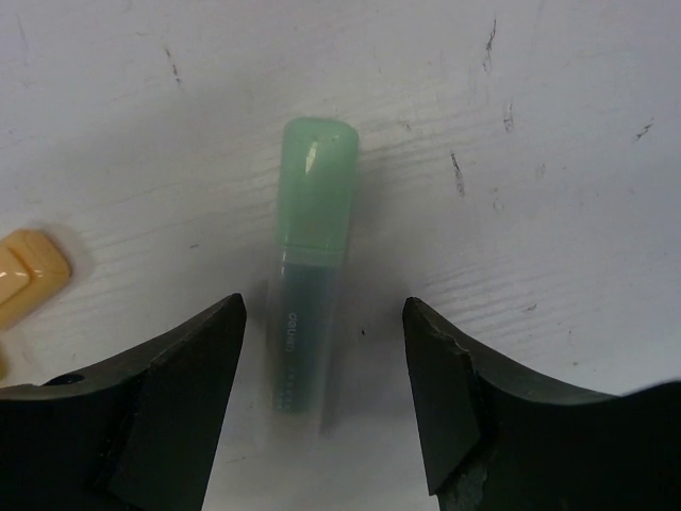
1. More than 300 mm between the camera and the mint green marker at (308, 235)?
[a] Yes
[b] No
b
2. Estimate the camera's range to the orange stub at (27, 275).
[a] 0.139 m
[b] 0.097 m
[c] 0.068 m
a
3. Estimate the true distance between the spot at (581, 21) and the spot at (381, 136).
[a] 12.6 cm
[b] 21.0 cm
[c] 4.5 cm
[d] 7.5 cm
d
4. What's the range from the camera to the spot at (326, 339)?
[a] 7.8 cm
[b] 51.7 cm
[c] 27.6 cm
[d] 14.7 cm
d
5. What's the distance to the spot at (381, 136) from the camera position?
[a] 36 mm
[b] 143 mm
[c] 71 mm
b
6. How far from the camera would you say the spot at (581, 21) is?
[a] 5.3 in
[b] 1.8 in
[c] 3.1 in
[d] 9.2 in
a
